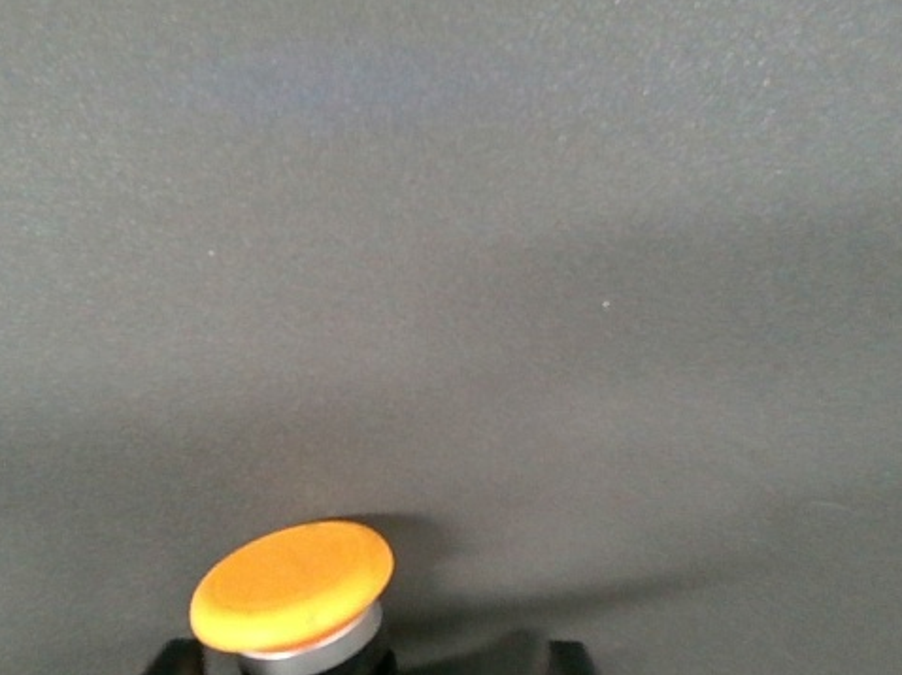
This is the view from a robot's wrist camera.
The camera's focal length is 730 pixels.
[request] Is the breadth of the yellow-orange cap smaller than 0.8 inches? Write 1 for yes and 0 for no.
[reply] 0
